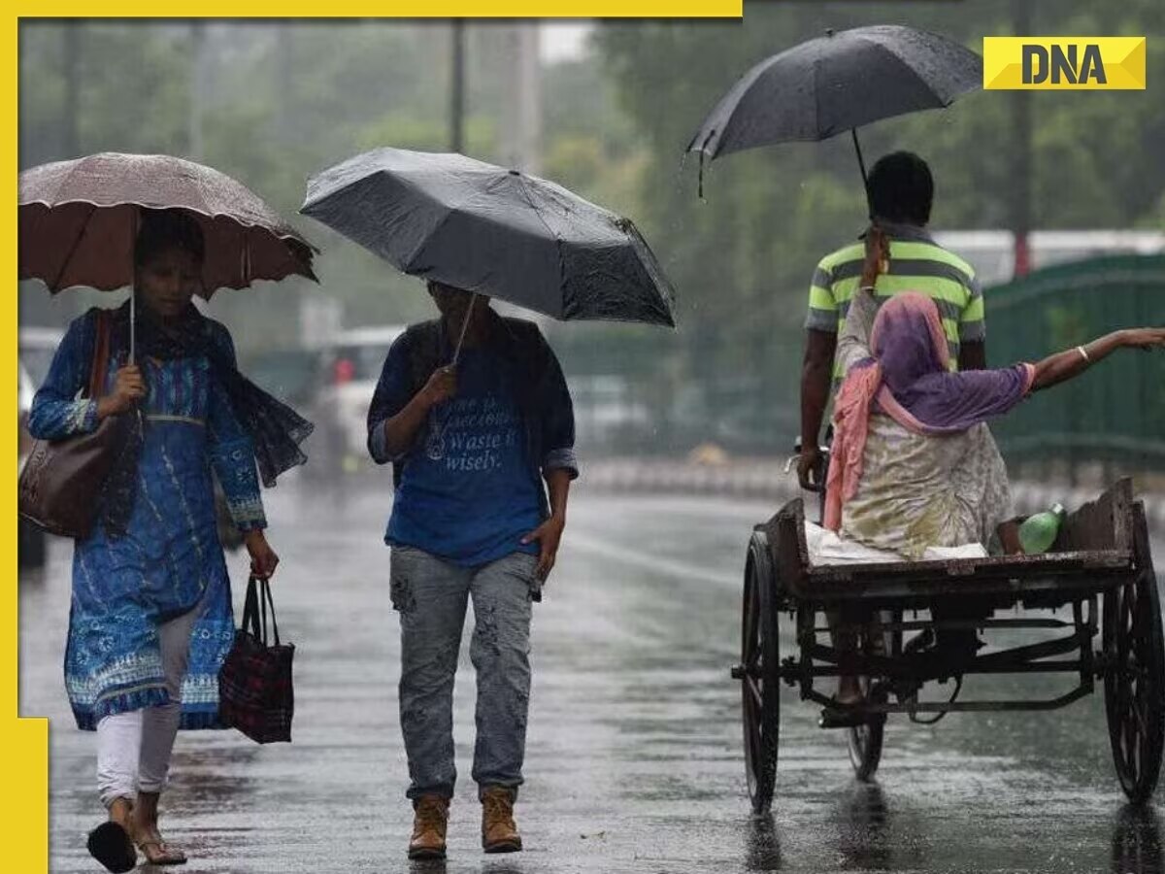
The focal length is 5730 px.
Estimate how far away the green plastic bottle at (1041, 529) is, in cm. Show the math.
Opposite edges: (1062, 506), (1025, 554)
True span ≈ 18.1 cm
Apparent span = √((1062 − 1025)² + (554 − 506)²) = 61 px
Depth = focal length × true span / apparent span = 5730 × 18.1 / 61 = 1700.2 cm
